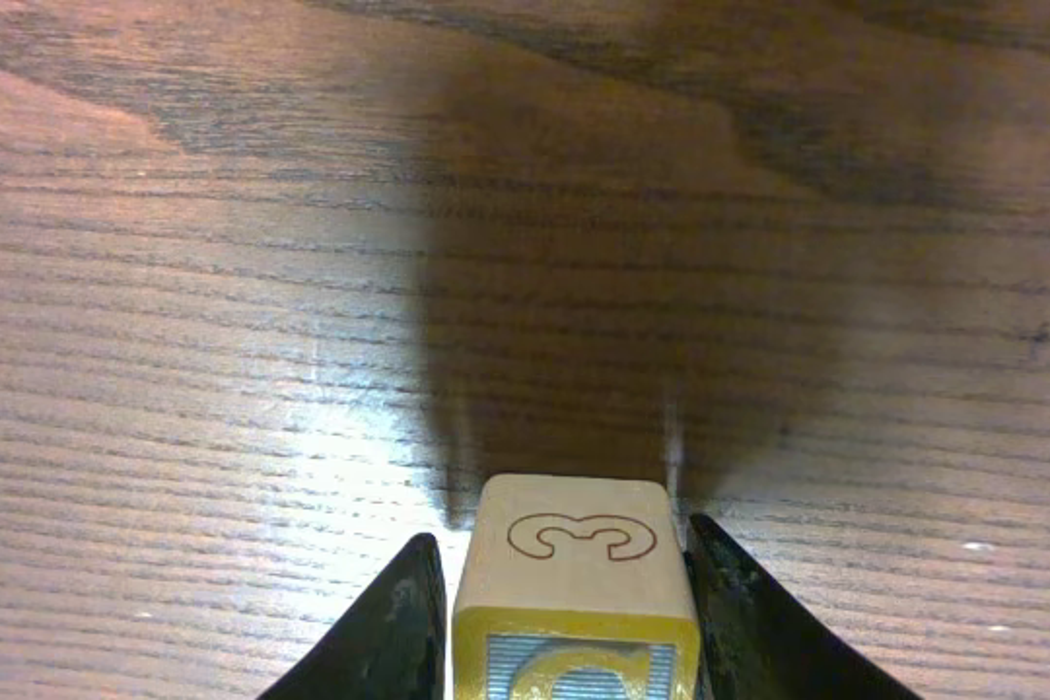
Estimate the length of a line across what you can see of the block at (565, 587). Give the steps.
True size: about 2.8 cm
Endpoints: (459, 587), (689, 587)
Apparent size = 689 - 459 = 230 px
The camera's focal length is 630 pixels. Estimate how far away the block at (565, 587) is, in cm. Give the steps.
Depth = focal length * true size / apparent size = 630 * 2.8 / 230 = 7.7 cm
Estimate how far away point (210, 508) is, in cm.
10.7
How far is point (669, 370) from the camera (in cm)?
9.6
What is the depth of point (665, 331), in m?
0.094
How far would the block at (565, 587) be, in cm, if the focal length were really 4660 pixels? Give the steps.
Depth = focal length * true size / apparent size = 4660 * 2.8 / 230 = 56.7 cm
